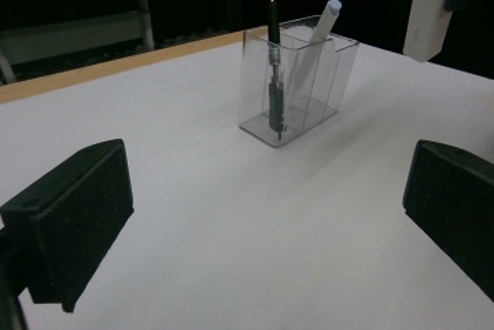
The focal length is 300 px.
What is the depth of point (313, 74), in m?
0.28
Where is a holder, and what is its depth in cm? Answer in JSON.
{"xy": [314, 63], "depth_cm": 27.4}
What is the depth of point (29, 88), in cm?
41.5
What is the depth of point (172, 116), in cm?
34.7
